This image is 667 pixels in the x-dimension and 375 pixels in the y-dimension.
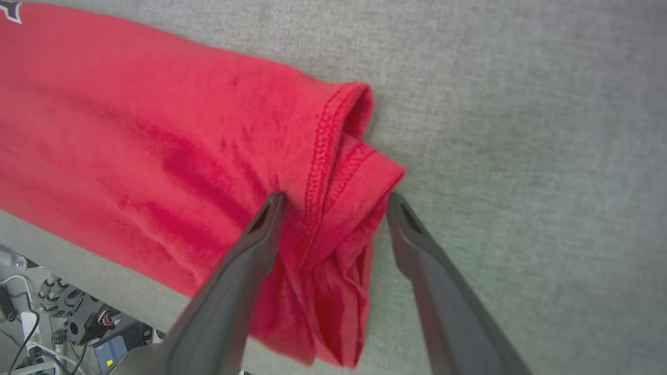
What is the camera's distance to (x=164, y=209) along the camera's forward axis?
5.11 inches

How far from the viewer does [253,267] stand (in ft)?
0.248

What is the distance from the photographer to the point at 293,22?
109mm

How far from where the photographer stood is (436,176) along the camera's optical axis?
103 mm

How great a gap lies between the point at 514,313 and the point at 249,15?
172 millimetres

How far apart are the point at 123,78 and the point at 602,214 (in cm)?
21.7

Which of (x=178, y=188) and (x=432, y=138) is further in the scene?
(x=178, y=188)

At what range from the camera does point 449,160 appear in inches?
3.97

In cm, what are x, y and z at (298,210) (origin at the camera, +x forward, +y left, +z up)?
(10.3, 1.3, -1.0)

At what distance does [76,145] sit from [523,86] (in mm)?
218

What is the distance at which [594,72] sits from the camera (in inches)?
3.41

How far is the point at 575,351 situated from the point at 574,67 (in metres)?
0.112

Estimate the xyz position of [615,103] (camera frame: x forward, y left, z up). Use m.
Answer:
(0.086, -0.102, 0.029)

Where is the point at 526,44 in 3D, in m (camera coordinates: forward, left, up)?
(0.091, -0.072, 0.052)

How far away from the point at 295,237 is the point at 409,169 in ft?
0.182

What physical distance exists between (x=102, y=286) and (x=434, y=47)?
0.248m

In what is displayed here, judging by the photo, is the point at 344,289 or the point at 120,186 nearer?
the point at 344,289

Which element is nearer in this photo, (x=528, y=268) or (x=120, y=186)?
(x=528, y=268)

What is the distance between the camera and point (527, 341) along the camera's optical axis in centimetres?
10.2

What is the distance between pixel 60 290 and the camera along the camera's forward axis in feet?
1.409

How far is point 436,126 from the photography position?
3.95 inches
